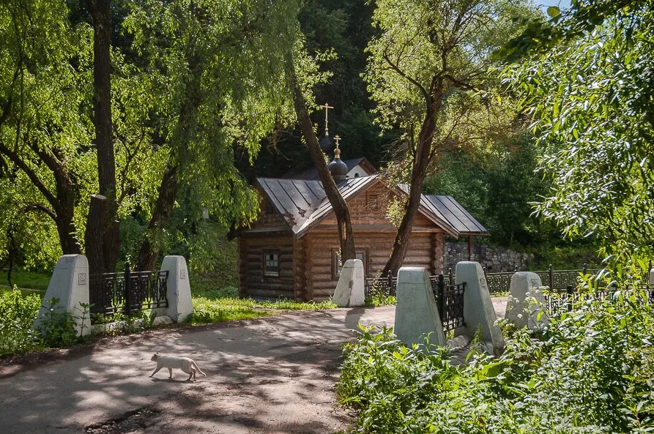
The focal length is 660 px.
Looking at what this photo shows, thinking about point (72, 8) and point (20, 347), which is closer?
point (20, 347)

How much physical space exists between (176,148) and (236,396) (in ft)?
24.7

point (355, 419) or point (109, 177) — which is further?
point (109, 177)

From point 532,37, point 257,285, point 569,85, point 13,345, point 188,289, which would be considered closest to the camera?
point 532,37

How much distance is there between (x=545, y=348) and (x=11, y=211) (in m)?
11.2

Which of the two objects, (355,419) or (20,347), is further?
(20,347)

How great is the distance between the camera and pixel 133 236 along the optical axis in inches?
1232

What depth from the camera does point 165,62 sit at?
47.7ft

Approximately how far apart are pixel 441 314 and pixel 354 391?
9.98 ft

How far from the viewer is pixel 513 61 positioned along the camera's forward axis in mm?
6756

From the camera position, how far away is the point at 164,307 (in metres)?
13.0

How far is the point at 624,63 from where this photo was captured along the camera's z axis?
7117 millimetres

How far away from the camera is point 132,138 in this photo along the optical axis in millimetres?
16121

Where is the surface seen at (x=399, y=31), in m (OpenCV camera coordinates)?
(2.09, -5.36, 19.00)

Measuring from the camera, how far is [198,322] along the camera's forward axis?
43.2 ft

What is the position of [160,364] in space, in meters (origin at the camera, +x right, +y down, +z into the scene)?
(-2.04, 1.81, 8.03)

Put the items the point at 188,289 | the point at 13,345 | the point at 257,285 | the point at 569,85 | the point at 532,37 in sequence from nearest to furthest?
1. the point at 532,37
2. the point at 569,85
3. the point at 13,345
4. the point at 188,289
5. the point at 257,285

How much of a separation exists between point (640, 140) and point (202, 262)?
911 cm

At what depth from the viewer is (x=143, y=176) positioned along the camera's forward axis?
16.1 m

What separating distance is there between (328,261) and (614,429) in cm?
1898

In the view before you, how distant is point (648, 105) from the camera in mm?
6528

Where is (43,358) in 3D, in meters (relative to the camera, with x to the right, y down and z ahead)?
(-4.01, 2.00, 9.22)

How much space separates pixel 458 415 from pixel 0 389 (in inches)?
203
